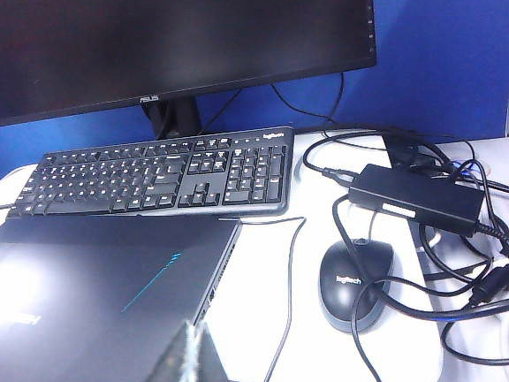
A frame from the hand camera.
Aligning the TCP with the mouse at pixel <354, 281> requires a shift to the right.
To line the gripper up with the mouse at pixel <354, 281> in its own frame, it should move 10.7 centimetres to the right and 17.0 centimetres down.
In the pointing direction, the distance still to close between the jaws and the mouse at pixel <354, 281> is 17.5 centimetres.
